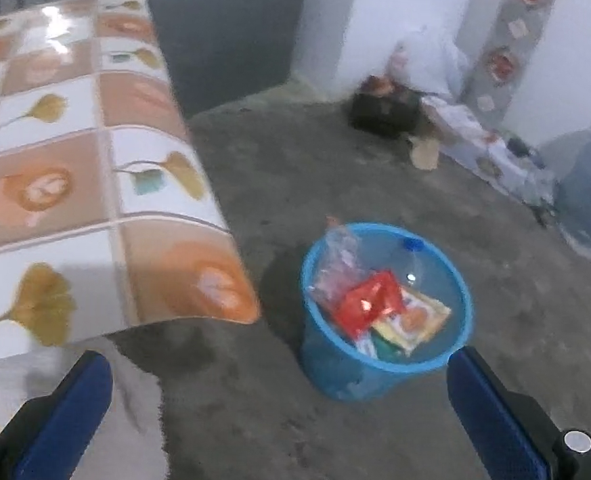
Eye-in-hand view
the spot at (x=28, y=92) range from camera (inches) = 11.6
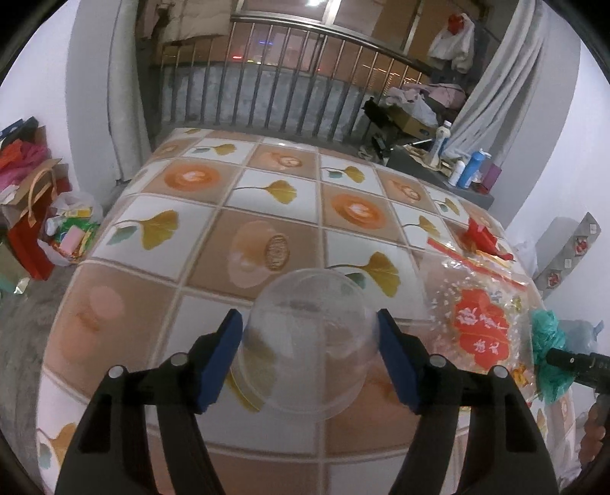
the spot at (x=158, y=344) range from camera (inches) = 4.5
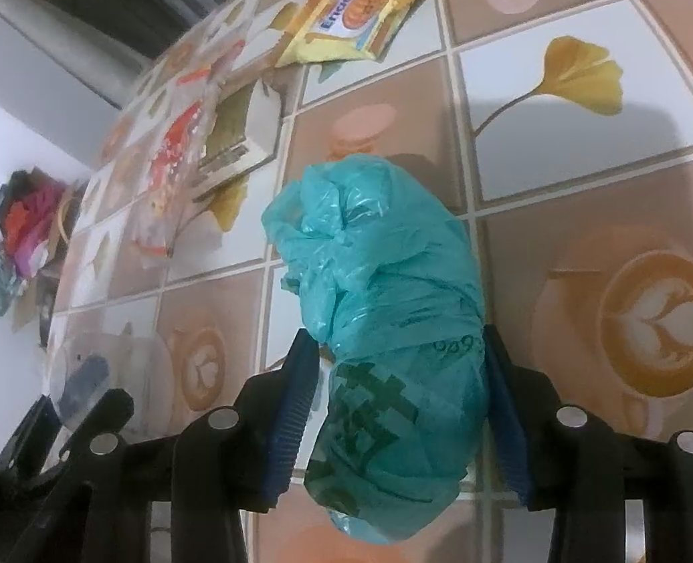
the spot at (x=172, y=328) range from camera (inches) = 9.0
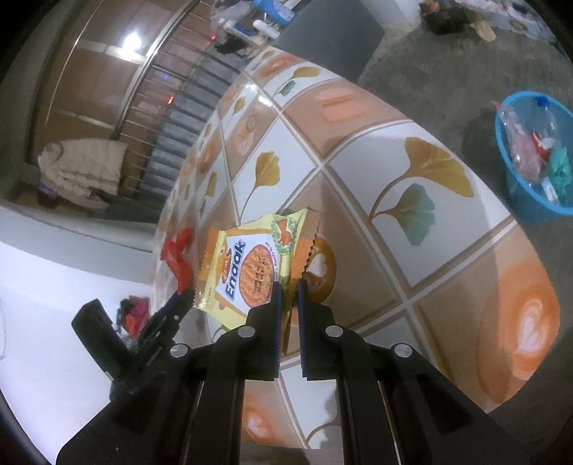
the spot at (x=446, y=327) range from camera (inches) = 2.6
